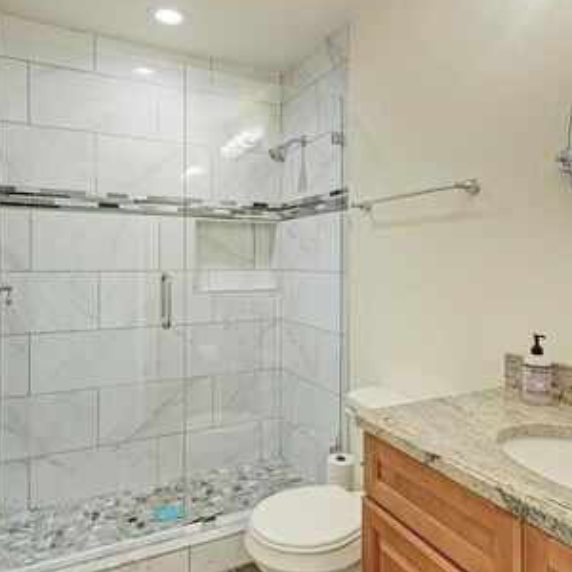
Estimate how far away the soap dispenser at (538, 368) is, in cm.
131.5
